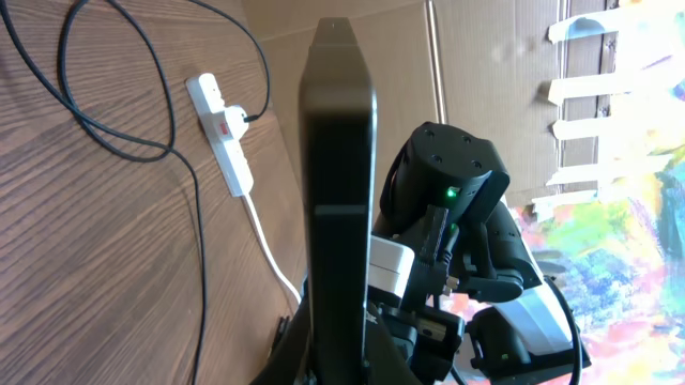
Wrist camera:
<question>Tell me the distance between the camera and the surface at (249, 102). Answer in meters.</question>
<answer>approx. 0.778 m</answer>
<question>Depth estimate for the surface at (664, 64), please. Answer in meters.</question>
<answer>approx. 0.847 m</answer>
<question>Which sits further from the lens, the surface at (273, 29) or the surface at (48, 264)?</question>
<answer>the surface at (273, 29)</answer>
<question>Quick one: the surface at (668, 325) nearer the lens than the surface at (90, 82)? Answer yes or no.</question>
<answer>no</answer>
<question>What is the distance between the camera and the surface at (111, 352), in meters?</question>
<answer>approx. 0.317 m</answer>
